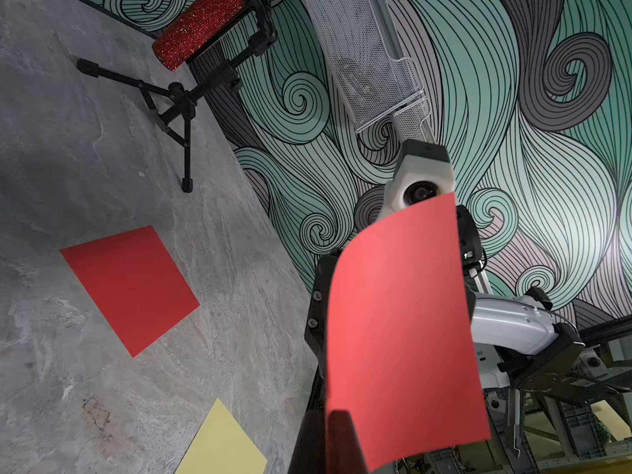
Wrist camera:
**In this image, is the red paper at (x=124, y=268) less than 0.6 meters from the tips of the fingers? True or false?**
true

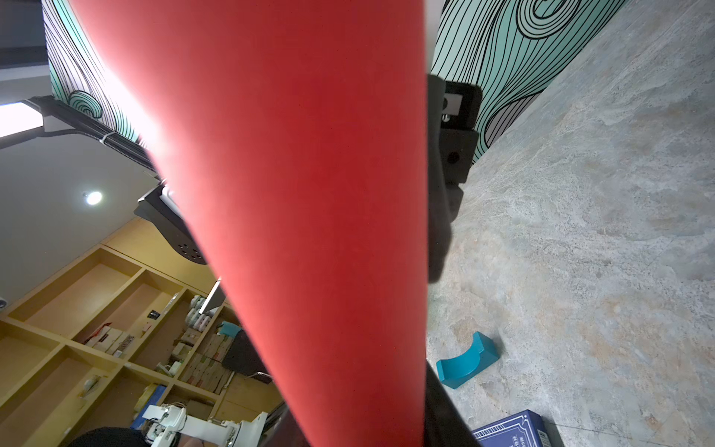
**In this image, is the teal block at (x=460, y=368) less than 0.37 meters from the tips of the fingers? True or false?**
true

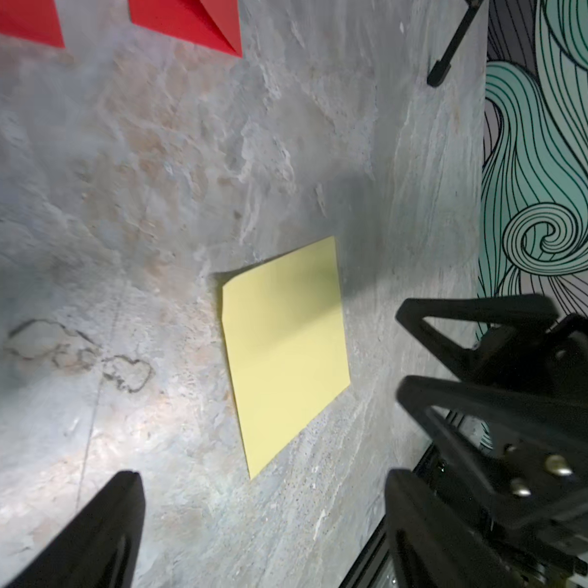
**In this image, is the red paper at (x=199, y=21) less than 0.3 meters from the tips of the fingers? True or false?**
true

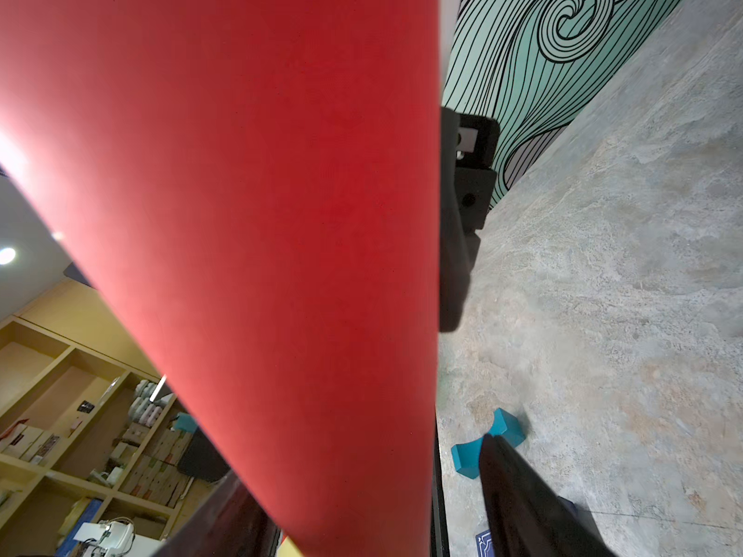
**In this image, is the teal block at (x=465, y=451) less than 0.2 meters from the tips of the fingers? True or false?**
false

